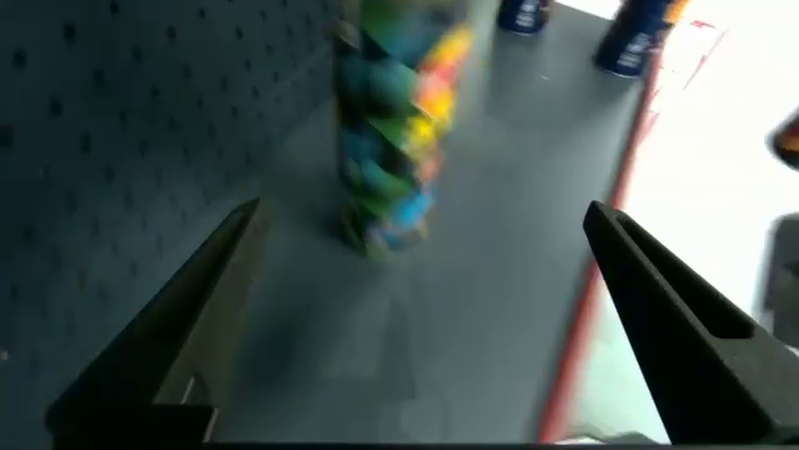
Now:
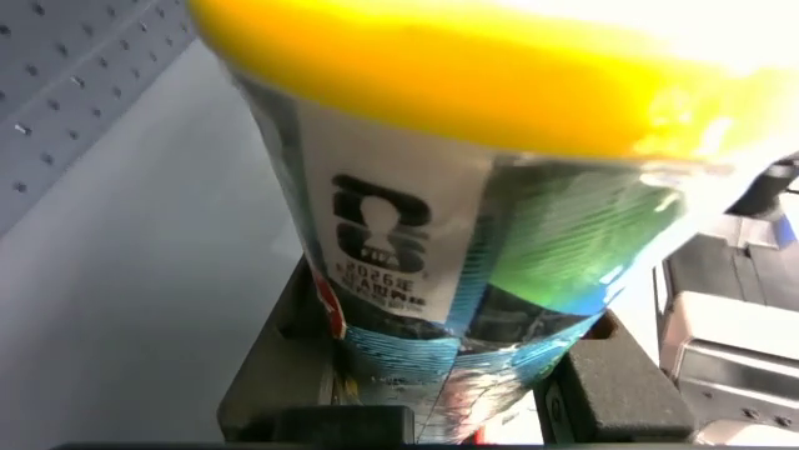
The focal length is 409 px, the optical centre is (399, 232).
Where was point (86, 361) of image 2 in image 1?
[296, 263]
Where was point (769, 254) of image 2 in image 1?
out of view
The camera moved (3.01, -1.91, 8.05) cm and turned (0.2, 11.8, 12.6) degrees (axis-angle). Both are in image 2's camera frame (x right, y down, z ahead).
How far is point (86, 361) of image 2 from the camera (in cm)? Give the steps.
Match in image 1: (296, 263)
Lens distortion: small
Corrected for the turn = (296, 263) rotated by (-0.2, -11.8, -12.6) degrees = (211, 300)
Shift in x = 211 - 86 = 125 px
Pixels from centre = 211 - 399 = -188 px
Depth = (focal length * move right - pixels from centre * move ahead) / shift = (409 * 3.01 - (-188) * 8.05) / 125 = (1231.09 - (-1513.4)) / 125 = 2744.49 / 125 = 22.0 cm
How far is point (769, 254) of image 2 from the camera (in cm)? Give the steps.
Match in image 1: out of view, so can't triangulate
Depth by eye ≈ 43.5 cm
